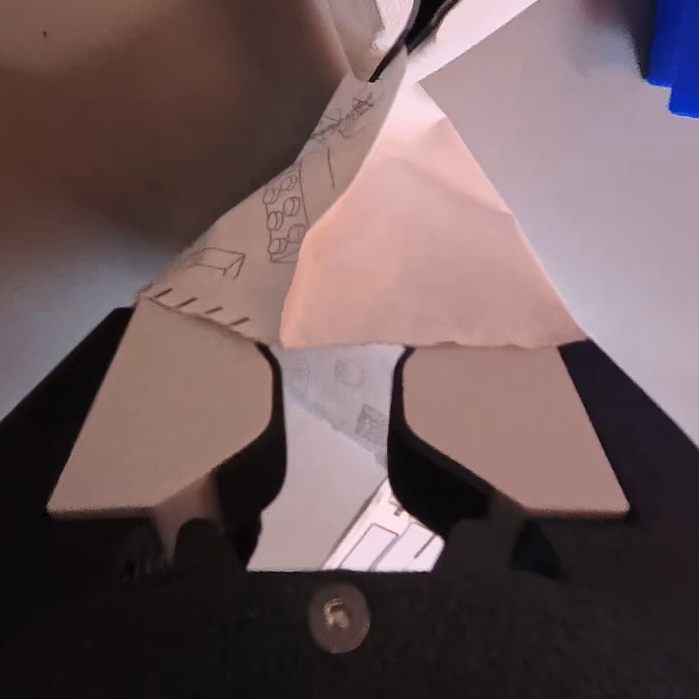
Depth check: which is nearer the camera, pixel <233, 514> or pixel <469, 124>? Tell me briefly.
I'd say pixel <233, 514>.
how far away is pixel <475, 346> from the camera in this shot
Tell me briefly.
88 mm or so.
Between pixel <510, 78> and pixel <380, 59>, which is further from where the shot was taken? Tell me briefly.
Farther: pixel <510, 78>
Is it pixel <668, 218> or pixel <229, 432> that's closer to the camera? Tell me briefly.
Pixel <229, 432> is nearer the lens.
